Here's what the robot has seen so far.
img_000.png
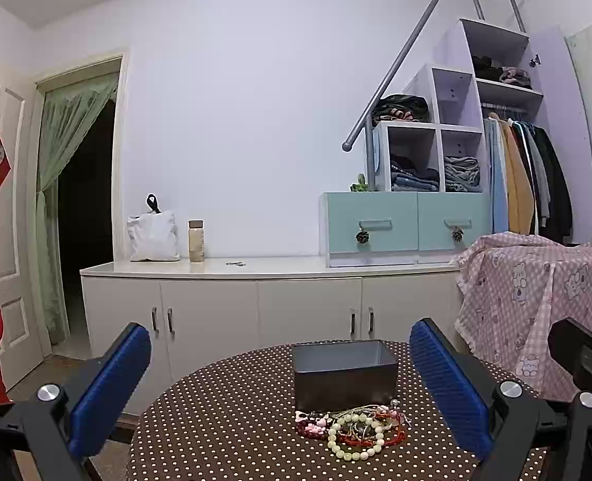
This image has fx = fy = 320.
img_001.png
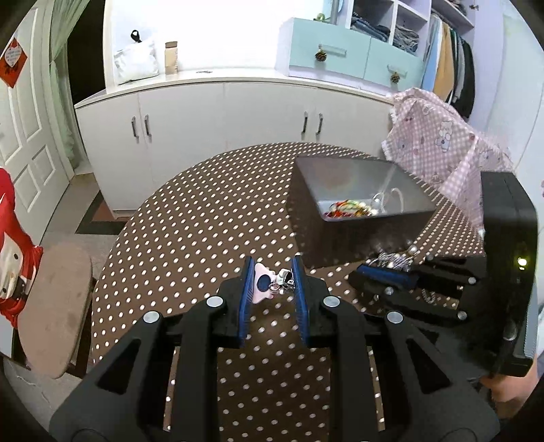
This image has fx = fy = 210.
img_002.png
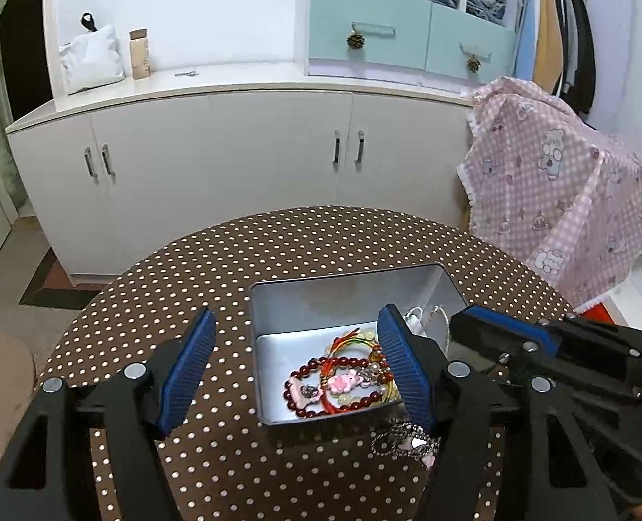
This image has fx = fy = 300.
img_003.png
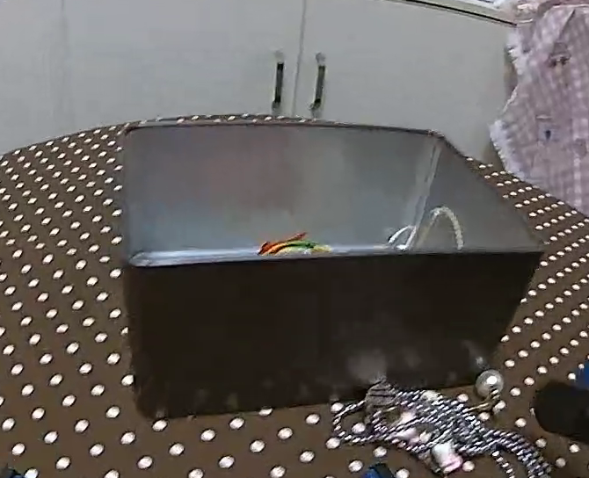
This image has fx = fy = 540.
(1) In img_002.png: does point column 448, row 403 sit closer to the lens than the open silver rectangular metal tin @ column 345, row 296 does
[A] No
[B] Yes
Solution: [B] Yes
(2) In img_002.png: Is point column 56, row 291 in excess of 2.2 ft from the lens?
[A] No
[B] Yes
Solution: [B] Yes
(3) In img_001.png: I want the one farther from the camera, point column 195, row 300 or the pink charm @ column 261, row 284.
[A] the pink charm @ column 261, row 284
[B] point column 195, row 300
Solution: [B] point column 195, row 300
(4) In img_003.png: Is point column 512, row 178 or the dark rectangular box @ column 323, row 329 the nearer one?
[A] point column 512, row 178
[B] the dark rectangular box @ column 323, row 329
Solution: [B] the dark rectangular box @ column 323, row 329
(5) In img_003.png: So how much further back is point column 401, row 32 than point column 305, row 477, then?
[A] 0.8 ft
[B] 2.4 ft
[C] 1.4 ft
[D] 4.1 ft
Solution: [B] 2.4 ft
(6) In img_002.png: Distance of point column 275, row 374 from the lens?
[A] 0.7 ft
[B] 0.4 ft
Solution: [A] 0.7 ft
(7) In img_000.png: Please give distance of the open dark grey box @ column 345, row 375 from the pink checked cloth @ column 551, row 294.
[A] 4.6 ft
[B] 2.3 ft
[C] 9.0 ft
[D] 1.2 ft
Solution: [B] 2.3 ft
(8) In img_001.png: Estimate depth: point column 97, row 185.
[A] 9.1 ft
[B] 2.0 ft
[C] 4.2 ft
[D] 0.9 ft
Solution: [C] 4.2 ft
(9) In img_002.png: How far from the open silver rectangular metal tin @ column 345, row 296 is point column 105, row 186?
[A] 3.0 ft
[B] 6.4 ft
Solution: [A] 3.0 ft
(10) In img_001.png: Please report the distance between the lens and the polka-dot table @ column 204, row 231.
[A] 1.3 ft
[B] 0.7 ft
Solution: [B] 0.7 ft
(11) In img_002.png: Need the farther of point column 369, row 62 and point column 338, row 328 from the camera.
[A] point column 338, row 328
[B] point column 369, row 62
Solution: [B] point column 369, row 62
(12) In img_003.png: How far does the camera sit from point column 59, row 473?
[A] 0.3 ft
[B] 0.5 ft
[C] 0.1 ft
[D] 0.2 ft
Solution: [B] 0.5 ft
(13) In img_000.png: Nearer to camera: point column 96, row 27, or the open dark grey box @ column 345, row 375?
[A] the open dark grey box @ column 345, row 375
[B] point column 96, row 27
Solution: [A] the open dark grey box @ column 345, row 375
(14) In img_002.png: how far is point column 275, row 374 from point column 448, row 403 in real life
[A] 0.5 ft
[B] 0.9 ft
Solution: [A] 0.5 ft
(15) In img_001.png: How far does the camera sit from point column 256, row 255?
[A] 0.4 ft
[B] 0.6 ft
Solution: [B] 0.6 ft
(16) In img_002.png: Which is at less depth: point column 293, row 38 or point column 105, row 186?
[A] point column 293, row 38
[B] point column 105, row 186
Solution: [B] point column 105, row 186
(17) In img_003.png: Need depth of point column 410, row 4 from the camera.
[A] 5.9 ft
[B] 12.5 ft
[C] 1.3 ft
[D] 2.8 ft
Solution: [D] 2.8 ft
